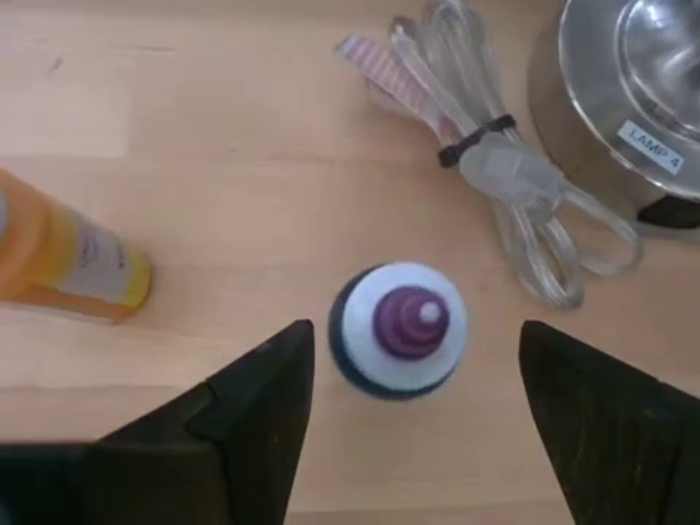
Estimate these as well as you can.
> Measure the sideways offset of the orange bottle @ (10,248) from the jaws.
Left: 10 centimetres.
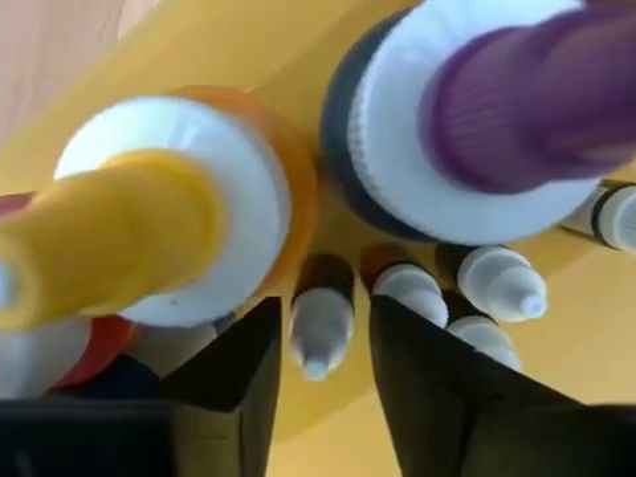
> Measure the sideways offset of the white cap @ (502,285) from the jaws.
Right: 4 centimetres.
